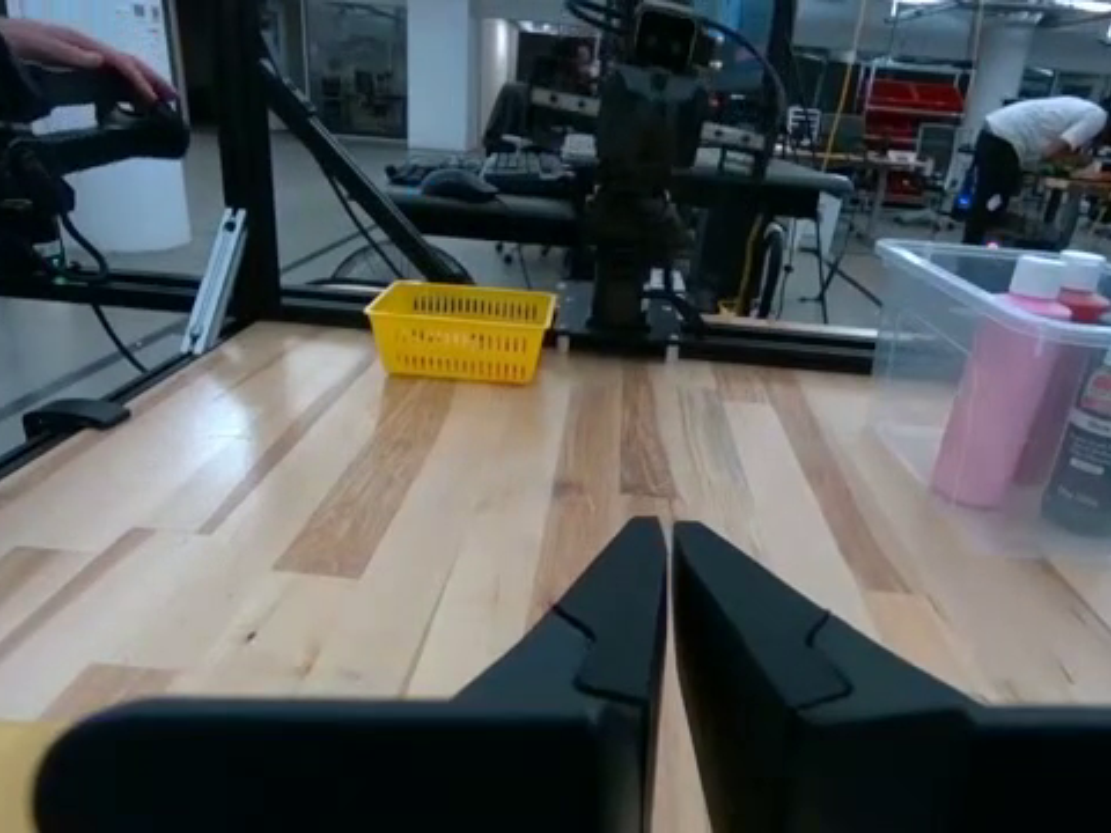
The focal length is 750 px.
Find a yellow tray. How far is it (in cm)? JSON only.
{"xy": [454, 332], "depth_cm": 62.2}
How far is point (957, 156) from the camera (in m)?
4.035
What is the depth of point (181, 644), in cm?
32.8
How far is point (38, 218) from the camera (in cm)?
73.2
